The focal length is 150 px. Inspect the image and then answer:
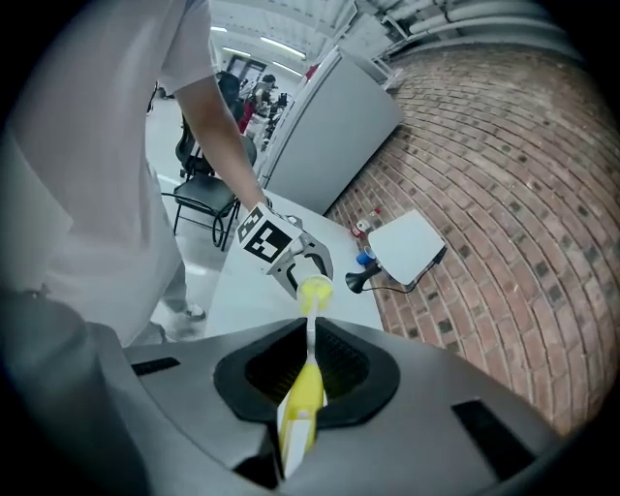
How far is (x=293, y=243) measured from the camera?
0.22 m

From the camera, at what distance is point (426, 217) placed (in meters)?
0.51

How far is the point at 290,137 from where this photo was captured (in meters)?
0.70

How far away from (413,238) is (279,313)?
413 mm

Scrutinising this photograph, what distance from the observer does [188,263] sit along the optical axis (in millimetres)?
924

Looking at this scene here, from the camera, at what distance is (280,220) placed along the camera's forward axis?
0.19 metres

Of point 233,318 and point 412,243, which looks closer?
point 233,318

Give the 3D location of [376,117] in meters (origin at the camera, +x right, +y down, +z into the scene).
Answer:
(0.364, -0.727, 0.633)

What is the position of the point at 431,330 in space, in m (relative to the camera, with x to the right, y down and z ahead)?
(0.404, 0.288, 0.372)

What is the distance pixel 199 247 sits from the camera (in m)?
1.04

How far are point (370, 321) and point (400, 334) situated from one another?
5.16 inches

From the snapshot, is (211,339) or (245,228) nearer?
(211,339)

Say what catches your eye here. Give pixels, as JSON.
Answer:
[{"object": "yellow handle", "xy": [301, 407]}]

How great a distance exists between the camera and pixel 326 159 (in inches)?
32.20

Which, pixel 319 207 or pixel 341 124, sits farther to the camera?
pixel 319 207

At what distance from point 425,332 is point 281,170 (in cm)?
106.8

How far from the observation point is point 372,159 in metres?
0.90

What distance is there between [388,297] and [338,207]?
761mm
